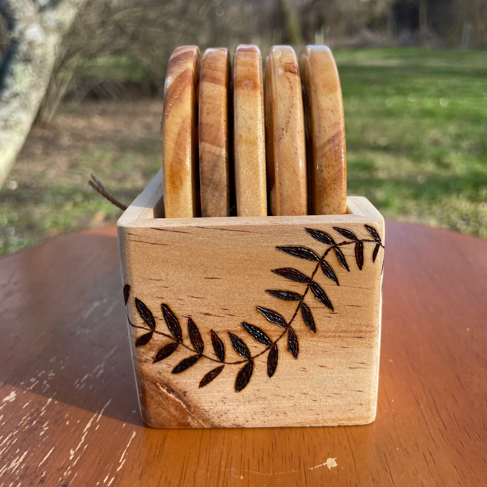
Width-wise, the wooden coaster holder comes in at 7.8 centimetres.
The wooden coaster holder is at a depth of 22.8 centimetres.
